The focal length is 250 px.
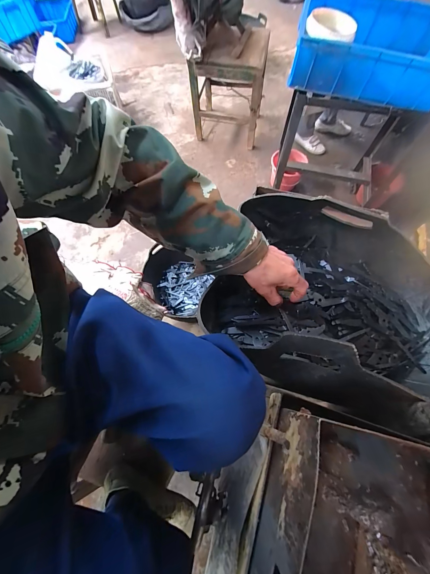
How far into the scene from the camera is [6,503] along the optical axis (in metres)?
0.212

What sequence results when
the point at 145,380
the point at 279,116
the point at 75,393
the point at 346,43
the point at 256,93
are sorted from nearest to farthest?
1. the point at 145,380
2. the point at 75,393
3. the point at 346,43
4. the point at 256,93
5. the point at 279,116

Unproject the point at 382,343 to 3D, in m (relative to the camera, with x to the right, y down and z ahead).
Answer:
(0.304, 0.104, 0.443)

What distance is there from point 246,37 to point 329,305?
72.97 inches

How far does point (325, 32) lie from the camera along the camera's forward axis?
840mm

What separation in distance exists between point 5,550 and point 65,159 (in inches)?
14.57

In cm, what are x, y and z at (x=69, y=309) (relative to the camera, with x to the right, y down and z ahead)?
(-18.2, 3.0, 31.1)

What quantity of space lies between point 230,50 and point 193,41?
0.253 m

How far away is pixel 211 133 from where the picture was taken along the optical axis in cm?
181.8

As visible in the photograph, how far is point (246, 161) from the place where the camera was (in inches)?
72.10

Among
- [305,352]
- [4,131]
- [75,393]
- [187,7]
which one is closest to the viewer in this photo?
[4,131]

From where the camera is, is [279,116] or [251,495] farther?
[279,116]

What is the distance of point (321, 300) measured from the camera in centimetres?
46.2

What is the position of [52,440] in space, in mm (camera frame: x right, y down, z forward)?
(-181, 173, 272)

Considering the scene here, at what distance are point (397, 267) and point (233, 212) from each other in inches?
13.66

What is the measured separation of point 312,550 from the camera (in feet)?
1.210

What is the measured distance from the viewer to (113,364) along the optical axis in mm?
272

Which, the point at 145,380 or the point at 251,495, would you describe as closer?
the point at 145,380

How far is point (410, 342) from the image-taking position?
442 mm

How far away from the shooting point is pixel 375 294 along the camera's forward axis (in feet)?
1.560

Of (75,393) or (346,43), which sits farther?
(346,43)

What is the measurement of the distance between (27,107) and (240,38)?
1.902 m

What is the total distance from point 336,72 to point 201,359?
108.5cm
